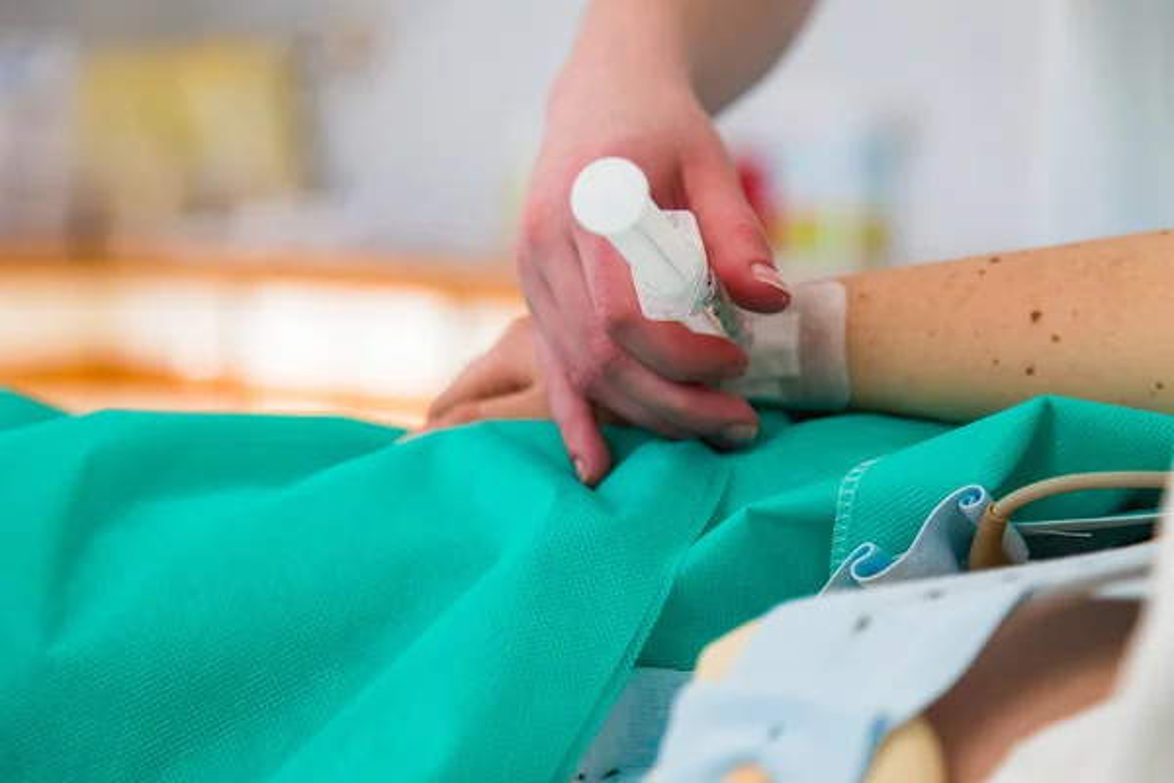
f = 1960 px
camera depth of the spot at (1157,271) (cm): 78.6
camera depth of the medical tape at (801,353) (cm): 87.6
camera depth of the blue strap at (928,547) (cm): 70.0
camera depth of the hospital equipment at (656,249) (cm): 73.5
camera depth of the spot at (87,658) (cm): 72.2
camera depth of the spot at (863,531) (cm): 72.6
